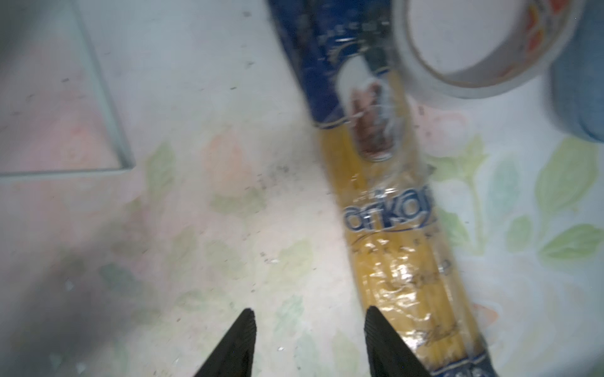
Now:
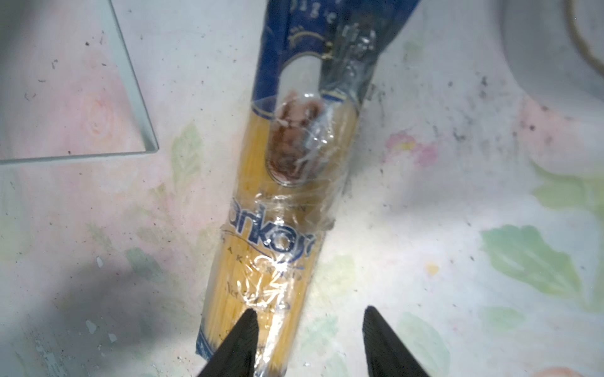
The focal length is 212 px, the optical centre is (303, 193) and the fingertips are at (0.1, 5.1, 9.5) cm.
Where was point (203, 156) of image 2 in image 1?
[175, 169]
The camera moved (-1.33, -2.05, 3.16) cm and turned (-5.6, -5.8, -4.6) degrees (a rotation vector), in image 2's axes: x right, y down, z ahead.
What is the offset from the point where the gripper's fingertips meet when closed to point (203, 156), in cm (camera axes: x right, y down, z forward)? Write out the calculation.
Match in image 1: (175, 169)
Lens distortion: small, but non-square pixels can throw off triangulation
Estimated depth ≈ 16.3 cm
Right of the camera ≈ -7.7 cm
Down from the camera ≈ -2.6 cm
Offset = (right, down, depth) - fingertips = (-7.7, -2.6, 16.3) - (0.1, 5.1, 9.5) = (-7.8, -7.7, 6.8) cm
Would the fingertips close on that exact spot? no
